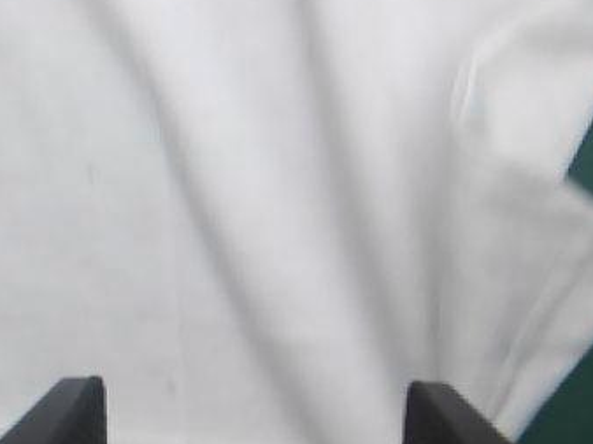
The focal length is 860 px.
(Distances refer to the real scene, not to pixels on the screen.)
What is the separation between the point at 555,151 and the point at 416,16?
0.153ft

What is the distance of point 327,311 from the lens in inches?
9.27

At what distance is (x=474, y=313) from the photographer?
0.224 meters

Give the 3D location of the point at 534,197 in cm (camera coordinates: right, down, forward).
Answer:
(5.7, -0.6, 21.2)

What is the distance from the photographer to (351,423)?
0.240 metres

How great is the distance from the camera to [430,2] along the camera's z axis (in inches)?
8.47

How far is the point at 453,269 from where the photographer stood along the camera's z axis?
8.80 inches

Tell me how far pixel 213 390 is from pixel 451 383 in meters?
0.069

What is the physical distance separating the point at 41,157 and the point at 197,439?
0.095 metres

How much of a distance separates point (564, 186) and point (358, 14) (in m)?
0.065

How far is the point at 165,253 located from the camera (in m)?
0.247

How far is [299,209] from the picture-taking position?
23.2 cm

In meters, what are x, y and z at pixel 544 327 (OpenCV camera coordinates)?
(0.061, 0.026, 0.218)

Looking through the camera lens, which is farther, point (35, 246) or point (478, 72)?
point (35, 246)

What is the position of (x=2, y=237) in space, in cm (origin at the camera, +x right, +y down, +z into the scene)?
(-9.1, 0.5, 26.3)

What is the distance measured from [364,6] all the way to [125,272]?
0.101 meters

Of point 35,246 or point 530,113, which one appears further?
point 35,246

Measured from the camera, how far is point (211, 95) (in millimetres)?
232

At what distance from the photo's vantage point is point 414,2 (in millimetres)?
215

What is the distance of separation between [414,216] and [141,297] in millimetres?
83
